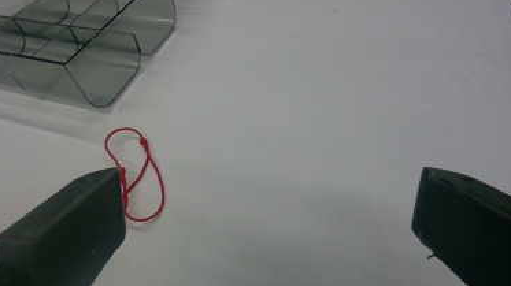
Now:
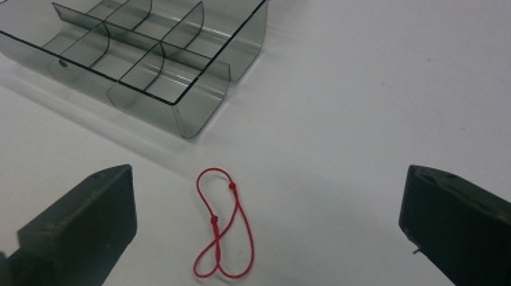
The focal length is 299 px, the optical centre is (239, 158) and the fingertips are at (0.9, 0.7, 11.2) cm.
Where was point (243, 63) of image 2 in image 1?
[156, 39]
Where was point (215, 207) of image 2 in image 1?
[125, 163]
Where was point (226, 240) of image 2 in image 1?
[136, 190]
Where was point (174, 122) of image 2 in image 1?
[76, 87]
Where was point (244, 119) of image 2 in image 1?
[158, 85]
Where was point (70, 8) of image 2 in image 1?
out of view
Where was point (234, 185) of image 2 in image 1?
[146, 141]
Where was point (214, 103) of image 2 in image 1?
[127, 75]
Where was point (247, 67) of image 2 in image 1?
[161, 42]
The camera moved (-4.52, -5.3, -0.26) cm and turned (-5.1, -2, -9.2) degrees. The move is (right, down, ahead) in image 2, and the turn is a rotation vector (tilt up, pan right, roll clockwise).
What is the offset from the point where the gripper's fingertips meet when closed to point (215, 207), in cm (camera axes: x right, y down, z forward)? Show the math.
Same point in image 1: (125, 163)
Lens distortion: small
Corrected for the turn = (125, 163) rotated by (5.1, 2, 9.2) degrees = (139, 119)
Parallax in y = 119 - 207 = -88 px
Pixels from centre = 119 - 158 = -39 px
Depth = (focal length * move down - pixels from centre * move ahead) / parallax = (299 * (-5.3) - (-39) * (-0.26)) / (-88) = (-1584.7 - 10.14) / (-88) = -1594.84 / (-88) = 18.1 cm
Right of the camera = (x - centre x) * depth / focal length = (215 - 239) * 18.1 / 299 = -1.5 cm
Down from the camera = (y - centre y) * depth / focal length = (207 - 158) * 18.1 / 299 = 3.0 cm
From the fingertips = (right, down, depth) - fingertips = (-1.5, 3.0, 18.1) - (0.9, 0.7, 11.2) = (-2.4, 2.3, 6.9) cm
Between the fingers? no
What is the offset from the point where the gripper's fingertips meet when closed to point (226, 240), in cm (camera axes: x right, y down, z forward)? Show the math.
Same point in image 1: (136, 190)
Lens distortion: small
Corrected for the turn = (136, 190) rotated by (5.1, 2, 9.2) degrees = (146, 147)
Parallax in y = 147 - 240 = -93 px
Pixels from centre = 147 - 158 = -11 px
Depth = (focal length * move down - pixels from centre * move ahead) / parallax = (299 * (-5.3) - (-11) * (-0.26)) / (-93) = (-1584.7 - 2.86) / (-93) = -1587.56 / (-93) = 17.1 cm
Right of the camera = (x - centre x) * depth / focal length = (226 - 239) * 17.1 / 299 = -0.7 cm
Down from the camera = (y - centre y) * depth / focal length = (240 - 158) * 17.1 / 299 = 4.7 cm
From the fingertips = (right, down, depth) - fingertips = (-0.7, 4.7, 17.1) - (0.9, 0.7, 11.2) = (-1.6, 4.0, 5.9) cm
Between the fingers? no
